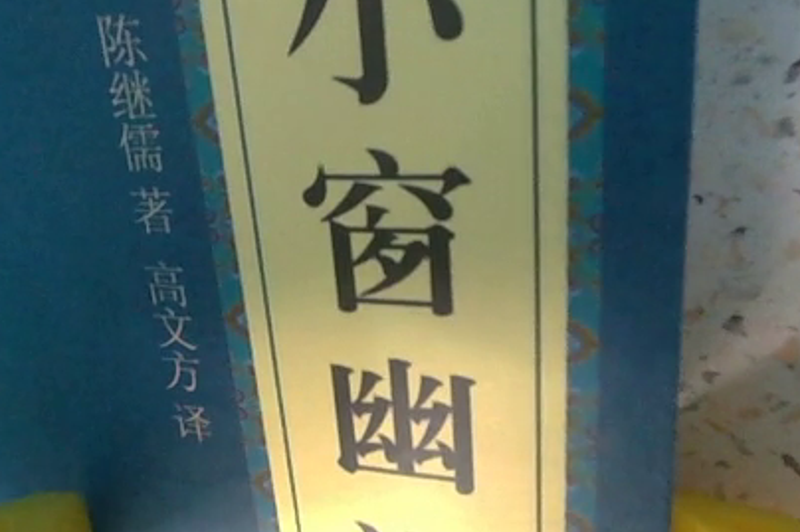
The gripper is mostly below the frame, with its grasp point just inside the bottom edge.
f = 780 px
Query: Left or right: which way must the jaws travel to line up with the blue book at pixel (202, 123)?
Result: The blue book at pixel (202, 123)? left.
